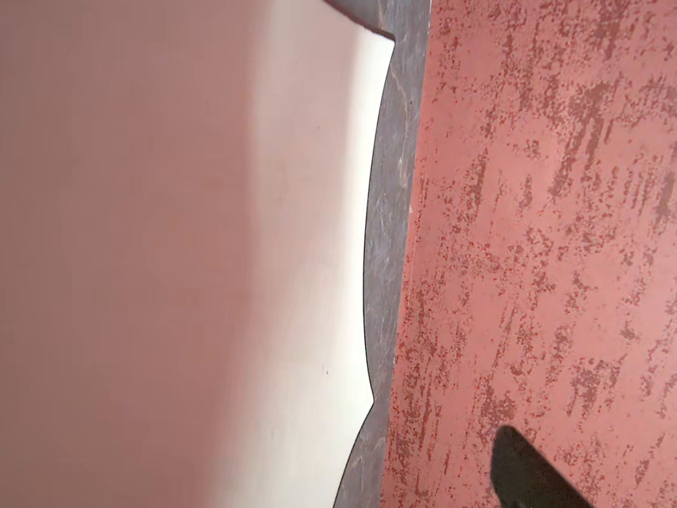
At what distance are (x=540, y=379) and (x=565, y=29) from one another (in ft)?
0.901

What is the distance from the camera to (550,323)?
0.352m

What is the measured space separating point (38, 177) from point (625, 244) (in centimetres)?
35.7

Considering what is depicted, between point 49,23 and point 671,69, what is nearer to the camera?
point 49,23

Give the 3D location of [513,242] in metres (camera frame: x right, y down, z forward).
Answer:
(0.149, -0.010, 0.342)

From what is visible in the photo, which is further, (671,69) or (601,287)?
(601,287)

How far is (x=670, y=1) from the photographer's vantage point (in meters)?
0.242

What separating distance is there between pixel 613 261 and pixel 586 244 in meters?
0.022

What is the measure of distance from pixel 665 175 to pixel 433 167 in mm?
163

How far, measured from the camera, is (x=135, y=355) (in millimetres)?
114

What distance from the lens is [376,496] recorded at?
480 mm

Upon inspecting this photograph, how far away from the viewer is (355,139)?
0.700 feet

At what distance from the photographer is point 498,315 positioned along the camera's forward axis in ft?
1.226

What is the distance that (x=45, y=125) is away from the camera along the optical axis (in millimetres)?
78

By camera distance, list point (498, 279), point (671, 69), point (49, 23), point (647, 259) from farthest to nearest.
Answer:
1. point (498, 279)
2. point (647, 259)
3. point (671, 69)
4. point (49, 23)

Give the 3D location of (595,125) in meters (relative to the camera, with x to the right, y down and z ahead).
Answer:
(0.185, -0.087, 0.284)

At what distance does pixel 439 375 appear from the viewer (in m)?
0.431

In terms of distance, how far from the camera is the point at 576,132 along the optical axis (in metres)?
0.291

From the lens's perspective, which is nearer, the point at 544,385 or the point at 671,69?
the point at 671,69

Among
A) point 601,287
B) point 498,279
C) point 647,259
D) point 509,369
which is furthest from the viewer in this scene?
point 509,369

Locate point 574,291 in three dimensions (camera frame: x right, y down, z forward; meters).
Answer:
(0.193, 0.027, 0.334)

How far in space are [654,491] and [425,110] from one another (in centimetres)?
36.4

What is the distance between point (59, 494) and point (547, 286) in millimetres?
345
